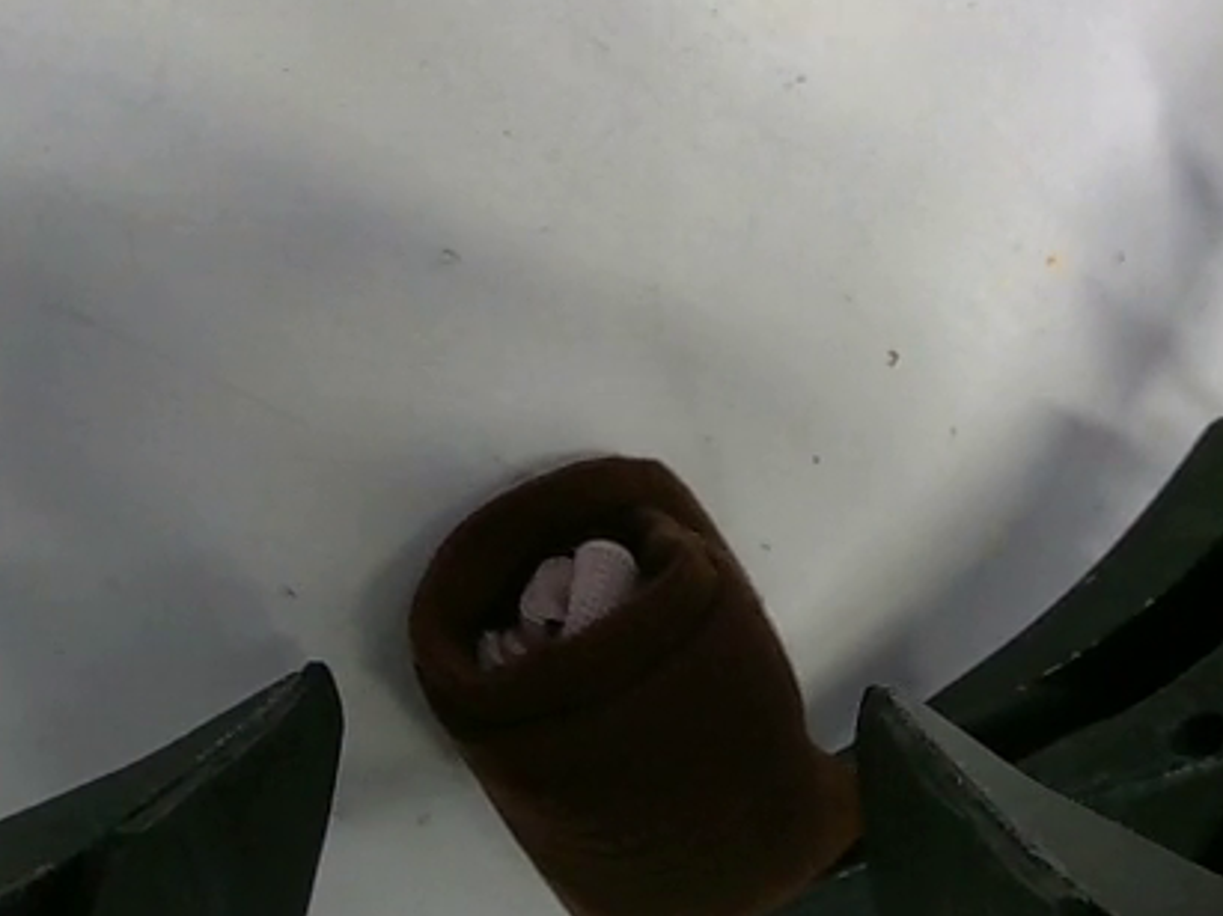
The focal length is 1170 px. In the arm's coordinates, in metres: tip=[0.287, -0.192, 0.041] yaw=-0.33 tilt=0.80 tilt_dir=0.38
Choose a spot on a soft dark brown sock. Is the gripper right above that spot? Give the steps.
Soft dark brown sock: pixel (641, 753)
Going straight down, the gripper lands at: (556, 678)
Gap right in the picture ≈ 0.010 m
Gap up in the picture ≈ -0.013 m
Picture right, in the arm's axes = (cos(yaw), sin(yaw)) = (cos(-0.33), sin(-0.33)) = (0.946, -0.324)
Picture up, in the arm's axes = (-sin(yaw), cos(yaw)) = (0.324, 0.946)
Move = gap right · picture right + gap up · picture up = 0.010 · (0.946, -0.324) + (-0.013) · (0.324, 0.946) = (0.005, -0.016) m
Target = tip + move = (0.287, -0.192) + (0.005, -0.016) = (0.292, -0.208) m
Distance to move = √(0.005² + (-0.016)²) = 0.017 m
Lined up (within 0.02 m)? 0.017 < 0.02, so yes
